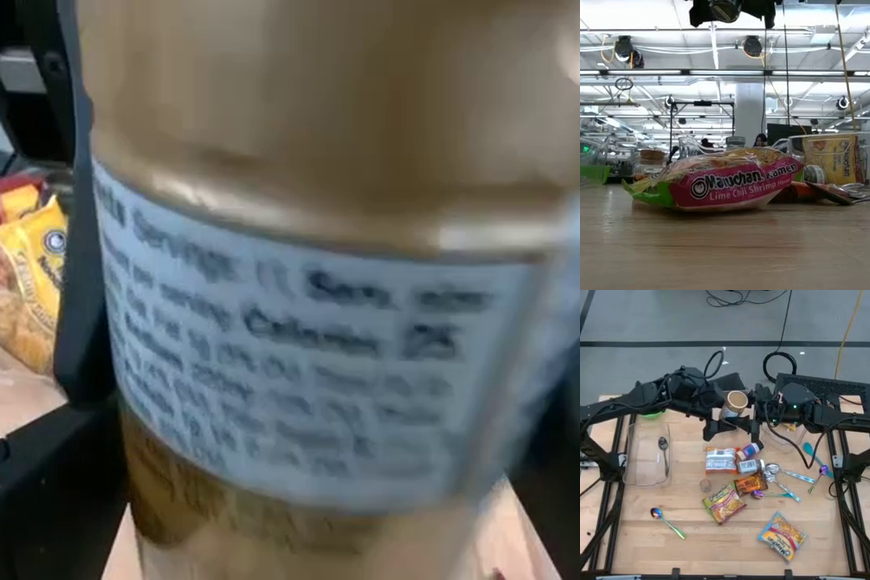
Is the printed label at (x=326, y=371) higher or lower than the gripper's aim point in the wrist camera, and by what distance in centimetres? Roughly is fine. 3 centimetres up.
